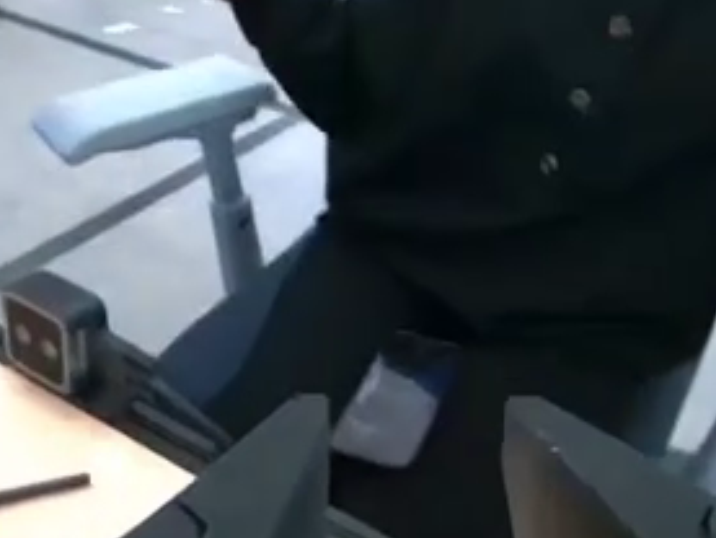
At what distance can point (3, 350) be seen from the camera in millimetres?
438

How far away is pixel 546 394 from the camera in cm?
74.4

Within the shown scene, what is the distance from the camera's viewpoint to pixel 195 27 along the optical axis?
322.3 centimetres

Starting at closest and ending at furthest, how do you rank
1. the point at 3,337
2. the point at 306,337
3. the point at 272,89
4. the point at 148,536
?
1. the point at 148,536
2. the point at 3,337
3. the point at 306,337
4. the point at 272,89

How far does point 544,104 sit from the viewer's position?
648 mm

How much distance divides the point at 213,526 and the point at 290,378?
70.9 cm

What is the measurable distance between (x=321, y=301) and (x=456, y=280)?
148 millimetres

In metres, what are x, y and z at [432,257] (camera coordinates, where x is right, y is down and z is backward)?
(0.070, -0.010, -0.787)

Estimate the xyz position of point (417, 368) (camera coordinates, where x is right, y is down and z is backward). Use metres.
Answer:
(0.053, 0.090, -0.753)

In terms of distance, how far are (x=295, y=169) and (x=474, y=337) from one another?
1.60 meters

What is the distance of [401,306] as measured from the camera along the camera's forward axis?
832 millimetres

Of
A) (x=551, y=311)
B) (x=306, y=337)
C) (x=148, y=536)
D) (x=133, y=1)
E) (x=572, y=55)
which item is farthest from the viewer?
(x=133, y=1)

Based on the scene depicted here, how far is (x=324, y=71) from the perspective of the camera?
0.71 meters

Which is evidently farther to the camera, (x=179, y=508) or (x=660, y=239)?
(x=660, y=239)

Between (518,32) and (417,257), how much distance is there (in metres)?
0.25

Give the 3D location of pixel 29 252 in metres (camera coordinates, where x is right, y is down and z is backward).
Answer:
(-0.753, -0.038, -1.906)

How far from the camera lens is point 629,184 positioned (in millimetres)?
656

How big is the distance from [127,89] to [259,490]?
849 millimetres

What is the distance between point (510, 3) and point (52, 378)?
0.42 meters

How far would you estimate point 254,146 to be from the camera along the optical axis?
8.011 ft

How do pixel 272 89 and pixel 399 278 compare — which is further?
pixel 272 89

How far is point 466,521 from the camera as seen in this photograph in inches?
25.34

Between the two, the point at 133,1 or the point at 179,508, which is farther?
the point at 133,1
